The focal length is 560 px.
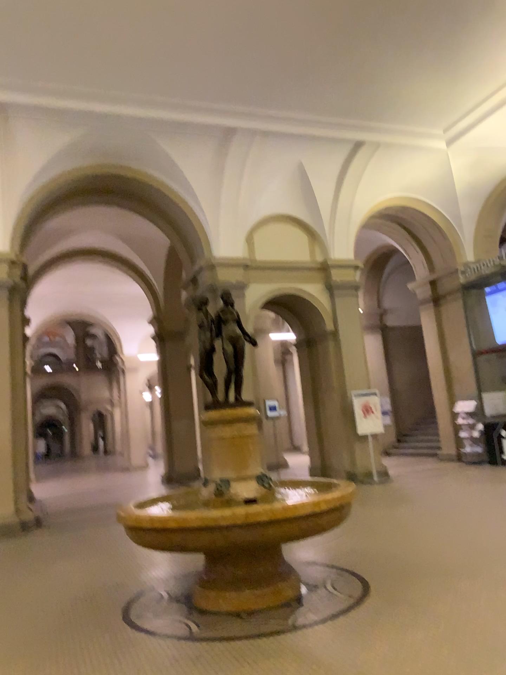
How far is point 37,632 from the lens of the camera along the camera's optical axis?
12.7ft

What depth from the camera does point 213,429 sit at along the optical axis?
4.60 m

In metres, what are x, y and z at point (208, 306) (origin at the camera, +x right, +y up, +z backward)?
(-0.38, 0.21, -4.83)

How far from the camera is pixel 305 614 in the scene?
12.7ft

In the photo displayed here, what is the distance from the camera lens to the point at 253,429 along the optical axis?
15.4 feet

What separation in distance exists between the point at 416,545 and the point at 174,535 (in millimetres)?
2183

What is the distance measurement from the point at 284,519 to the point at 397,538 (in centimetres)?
168

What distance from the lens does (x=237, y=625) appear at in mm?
3822

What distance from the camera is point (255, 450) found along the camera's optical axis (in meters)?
4.72

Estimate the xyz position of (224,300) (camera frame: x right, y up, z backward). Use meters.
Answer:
(-0.24, 0.26, -4.88)

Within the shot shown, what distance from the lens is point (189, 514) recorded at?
371cm

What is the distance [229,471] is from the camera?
465cm

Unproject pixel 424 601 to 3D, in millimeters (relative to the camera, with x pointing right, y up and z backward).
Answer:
(1174, -1844, -3811)

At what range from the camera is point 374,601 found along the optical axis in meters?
3.90
